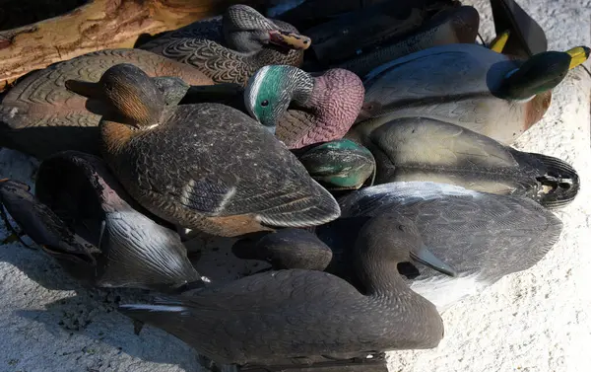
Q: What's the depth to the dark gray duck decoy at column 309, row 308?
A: roughly 106.3 centimeters
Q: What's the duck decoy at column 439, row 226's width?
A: roughly 14.9 centimeters
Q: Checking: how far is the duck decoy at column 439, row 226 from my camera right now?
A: roughly 117.1 centimeters
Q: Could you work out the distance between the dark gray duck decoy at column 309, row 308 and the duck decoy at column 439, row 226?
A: roughly 20.6 centimeters
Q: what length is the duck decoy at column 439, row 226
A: roughly 38.7 centimeters
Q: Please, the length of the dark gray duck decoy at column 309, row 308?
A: roughly 35.4 centimeters
